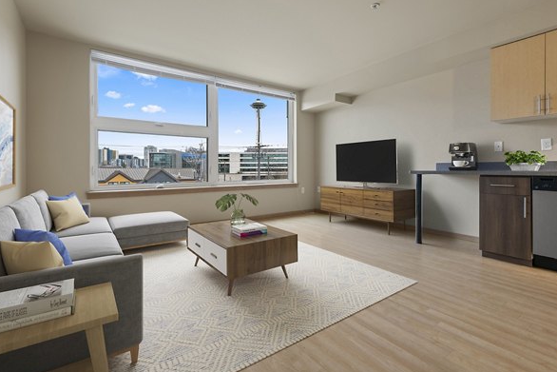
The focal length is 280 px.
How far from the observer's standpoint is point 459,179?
3.76 m

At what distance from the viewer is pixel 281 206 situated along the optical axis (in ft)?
18.4

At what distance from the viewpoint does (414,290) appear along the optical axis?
2.20 metres

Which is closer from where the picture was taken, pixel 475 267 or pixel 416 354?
pixel 416 354

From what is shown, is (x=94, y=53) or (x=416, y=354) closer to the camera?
(x=416, y=354)

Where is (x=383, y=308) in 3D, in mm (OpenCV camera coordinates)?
(726, 849, 1927)

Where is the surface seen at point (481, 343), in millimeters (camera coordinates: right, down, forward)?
(1114, 867, 1528)

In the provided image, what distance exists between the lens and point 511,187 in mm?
2738

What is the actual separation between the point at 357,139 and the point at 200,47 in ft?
9.84

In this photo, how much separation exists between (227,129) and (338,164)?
2.13 metres

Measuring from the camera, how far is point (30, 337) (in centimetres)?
89

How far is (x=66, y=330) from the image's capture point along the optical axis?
3.08 ft

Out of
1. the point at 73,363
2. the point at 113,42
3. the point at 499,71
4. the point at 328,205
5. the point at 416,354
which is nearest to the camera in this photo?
the point at 73,363

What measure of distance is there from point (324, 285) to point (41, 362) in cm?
178

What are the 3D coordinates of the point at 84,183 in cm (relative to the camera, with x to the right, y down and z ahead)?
(-258, -4, 371)

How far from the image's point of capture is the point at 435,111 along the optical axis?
13.0 feet

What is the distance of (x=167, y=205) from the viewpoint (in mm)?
4318

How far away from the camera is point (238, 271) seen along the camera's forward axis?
6.96 ft

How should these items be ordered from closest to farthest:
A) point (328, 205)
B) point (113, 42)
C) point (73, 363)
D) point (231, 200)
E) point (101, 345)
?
point (101, 345)
point (73, 363)
point (231, 200)
point (113, 42)
point (328, 205)

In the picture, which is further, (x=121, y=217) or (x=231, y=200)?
(x=121, y=217)

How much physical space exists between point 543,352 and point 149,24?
429 cm

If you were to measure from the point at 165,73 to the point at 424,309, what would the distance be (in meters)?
4.43

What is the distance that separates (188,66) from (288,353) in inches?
169
